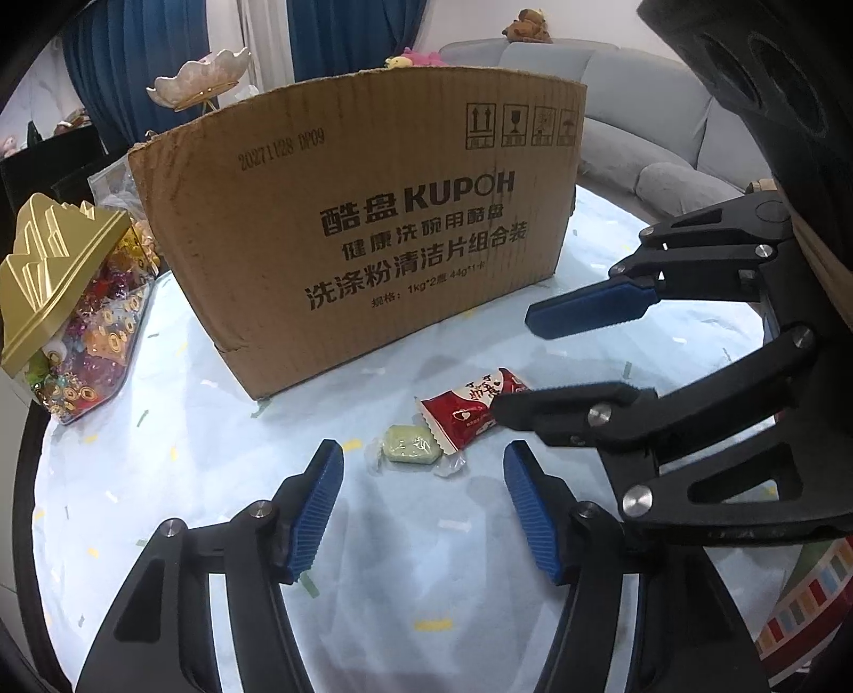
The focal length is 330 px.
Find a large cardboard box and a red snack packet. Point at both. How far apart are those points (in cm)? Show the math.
Large cardboard box: pixel (324, 220), depth ≈ 12.3 cm
Red snack packet: pixel (457, 415), depth ≈ 14.8 cm
Offset across the image ≈ 10.0 cm
Depth offset = 14.8 - 12.3 = 2.5 cm
Total distance = √(offset across the image² + depth offset²) = √(10.0² + 2.5²) = 10.3 cm
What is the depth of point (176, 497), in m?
0.136
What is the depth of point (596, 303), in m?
0.113
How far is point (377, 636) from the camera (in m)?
0.099
